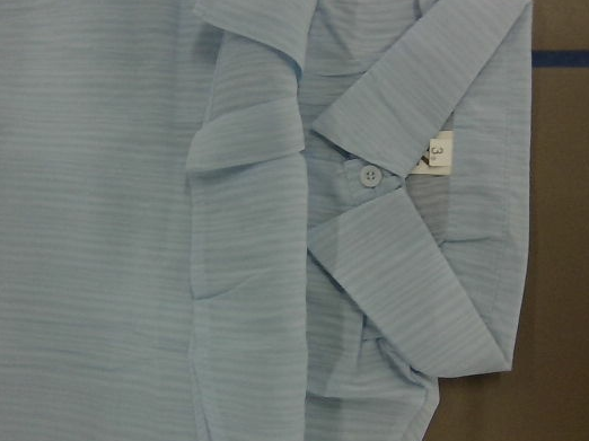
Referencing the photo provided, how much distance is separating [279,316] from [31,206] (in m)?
0.17

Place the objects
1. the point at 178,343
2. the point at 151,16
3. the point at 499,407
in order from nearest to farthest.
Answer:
1. the point at 499,407
2. the point at 178,343
3. the point at 151,16

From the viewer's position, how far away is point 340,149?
29.5cm

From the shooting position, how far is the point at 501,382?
27.4 centimetres

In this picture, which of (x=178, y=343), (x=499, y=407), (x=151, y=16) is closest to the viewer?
(x=499, y=407)

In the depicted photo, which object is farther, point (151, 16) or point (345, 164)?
point (151, 16)

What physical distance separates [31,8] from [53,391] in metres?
0.24

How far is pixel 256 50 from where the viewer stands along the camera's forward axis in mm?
307

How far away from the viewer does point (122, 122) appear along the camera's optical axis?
0.32 metres

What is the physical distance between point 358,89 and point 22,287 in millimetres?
233

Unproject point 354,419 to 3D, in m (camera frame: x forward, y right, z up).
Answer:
(0.280, 0.032, -0.105)

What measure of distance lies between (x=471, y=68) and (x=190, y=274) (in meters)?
0.20

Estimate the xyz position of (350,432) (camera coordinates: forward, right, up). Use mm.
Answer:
(279, 29, -112)

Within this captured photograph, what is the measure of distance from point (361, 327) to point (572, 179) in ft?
0.45

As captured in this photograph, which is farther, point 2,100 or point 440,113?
point 2,100

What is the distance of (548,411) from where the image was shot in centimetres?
26.9

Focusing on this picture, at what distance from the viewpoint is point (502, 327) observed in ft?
0.90

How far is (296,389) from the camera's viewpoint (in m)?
0.28

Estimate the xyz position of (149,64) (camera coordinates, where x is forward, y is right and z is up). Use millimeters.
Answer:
(318, -89, 96)

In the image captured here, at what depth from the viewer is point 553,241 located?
27.7 cm

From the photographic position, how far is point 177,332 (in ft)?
0.98

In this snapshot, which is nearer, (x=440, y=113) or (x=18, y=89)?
(x=440, y=113)

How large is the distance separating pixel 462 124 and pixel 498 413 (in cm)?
15.4
